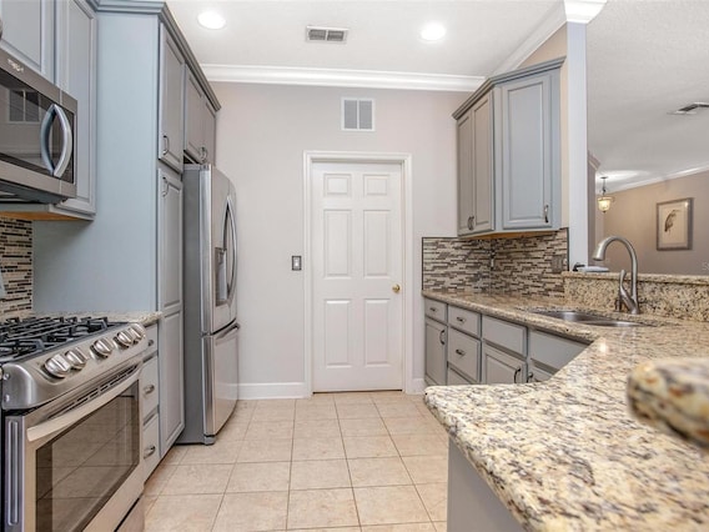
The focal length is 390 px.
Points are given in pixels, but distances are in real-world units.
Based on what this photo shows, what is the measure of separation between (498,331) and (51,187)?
88.4 inches

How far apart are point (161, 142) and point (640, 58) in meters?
3.39

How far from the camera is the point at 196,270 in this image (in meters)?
2.37

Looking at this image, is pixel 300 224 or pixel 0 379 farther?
pixel 300 224

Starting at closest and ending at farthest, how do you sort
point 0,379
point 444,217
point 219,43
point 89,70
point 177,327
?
point 0,379 < point 89,70 < point 177,327 < point 219,43 < point 444,217

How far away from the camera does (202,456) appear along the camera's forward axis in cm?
227

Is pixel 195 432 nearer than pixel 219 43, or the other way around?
pixel 195 432

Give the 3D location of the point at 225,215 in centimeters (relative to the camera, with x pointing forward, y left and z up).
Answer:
(261, 88, 34)

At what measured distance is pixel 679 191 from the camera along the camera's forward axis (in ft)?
12.8

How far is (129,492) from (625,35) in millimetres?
3851

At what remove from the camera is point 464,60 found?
10.2ft

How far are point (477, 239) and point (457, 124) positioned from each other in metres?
1.03

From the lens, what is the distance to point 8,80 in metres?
1.34

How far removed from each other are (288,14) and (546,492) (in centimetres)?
290

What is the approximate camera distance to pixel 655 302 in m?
1.93

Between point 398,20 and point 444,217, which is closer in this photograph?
point 398,20

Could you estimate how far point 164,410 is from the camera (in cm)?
205

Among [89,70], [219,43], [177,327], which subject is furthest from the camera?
[219,43]

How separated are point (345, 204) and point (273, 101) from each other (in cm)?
105

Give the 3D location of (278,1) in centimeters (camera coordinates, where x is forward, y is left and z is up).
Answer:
(242, 48, 166)

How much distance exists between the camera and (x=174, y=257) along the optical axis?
2204mm

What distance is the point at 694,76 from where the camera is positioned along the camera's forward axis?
302cm

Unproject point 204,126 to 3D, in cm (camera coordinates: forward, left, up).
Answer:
(280, 110, 102)
